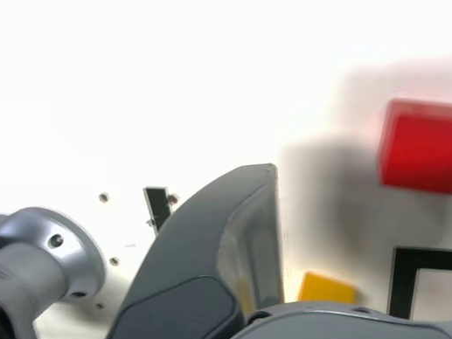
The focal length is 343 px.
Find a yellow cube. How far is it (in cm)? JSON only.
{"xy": [327, 289], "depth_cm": 26.5}
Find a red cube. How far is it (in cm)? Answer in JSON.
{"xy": [430, 147], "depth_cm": 16.8}
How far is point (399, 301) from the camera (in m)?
0.26
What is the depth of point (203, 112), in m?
0.23
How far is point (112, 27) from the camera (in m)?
0.22
